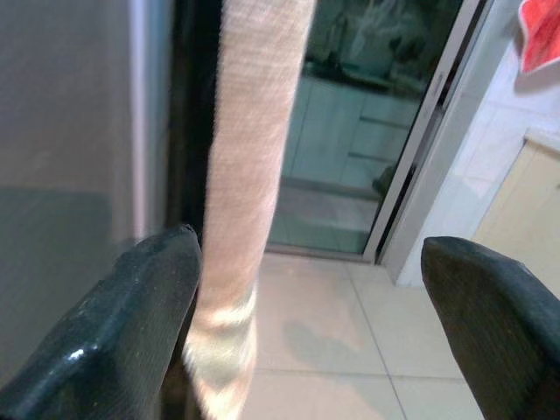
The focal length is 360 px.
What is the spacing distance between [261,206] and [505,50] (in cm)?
116.3

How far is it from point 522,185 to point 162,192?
50.50 inches

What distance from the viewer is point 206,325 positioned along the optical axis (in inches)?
4.99

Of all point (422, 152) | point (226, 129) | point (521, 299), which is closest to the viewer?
point (521, 299)

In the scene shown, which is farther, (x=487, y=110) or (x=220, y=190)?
(x=487, y=110)

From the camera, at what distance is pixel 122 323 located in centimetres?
6.0

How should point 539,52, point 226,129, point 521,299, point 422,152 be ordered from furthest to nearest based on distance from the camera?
1. point 422,152
2. point 539,52
3. point 226,129
4. point 521,299

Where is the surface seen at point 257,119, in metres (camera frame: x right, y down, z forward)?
(-0.007, -0.024, 0.094)

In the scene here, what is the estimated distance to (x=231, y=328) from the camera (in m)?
0.130

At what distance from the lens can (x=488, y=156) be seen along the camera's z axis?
1132 mm

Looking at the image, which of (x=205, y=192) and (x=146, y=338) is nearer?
(x=146, y=338)

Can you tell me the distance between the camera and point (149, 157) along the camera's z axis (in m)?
0.108

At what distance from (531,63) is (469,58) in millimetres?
174

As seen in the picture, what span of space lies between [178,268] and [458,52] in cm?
124.9

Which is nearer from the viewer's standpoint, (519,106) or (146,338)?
(146,338)

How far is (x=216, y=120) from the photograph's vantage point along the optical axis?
9.2 centimetres

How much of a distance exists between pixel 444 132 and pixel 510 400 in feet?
4.096

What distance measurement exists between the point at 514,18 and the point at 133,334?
1.234 m

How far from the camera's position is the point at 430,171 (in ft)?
4.032

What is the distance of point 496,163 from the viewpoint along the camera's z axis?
1.147m

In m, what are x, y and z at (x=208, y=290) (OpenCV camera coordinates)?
(-0.026, 0.027, 0.120)

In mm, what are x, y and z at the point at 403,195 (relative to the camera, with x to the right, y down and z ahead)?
(445, -60, 1331)

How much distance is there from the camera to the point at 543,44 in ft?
3.032
